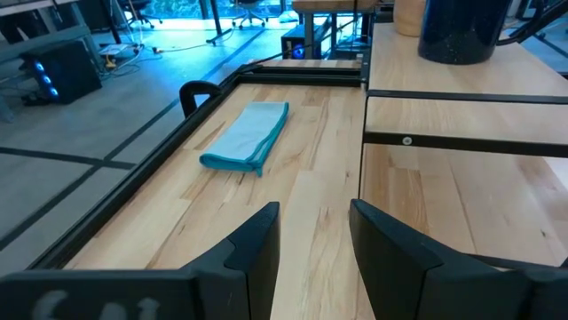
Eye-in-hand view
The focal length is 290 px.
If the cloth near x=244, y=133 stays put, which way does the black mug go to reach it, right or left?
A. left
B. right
A
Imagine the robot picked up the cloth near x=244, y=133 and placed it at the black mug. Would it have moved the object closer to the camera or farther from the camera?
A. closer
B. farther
A
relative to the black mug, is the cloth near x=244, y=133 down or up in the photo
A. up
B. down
B
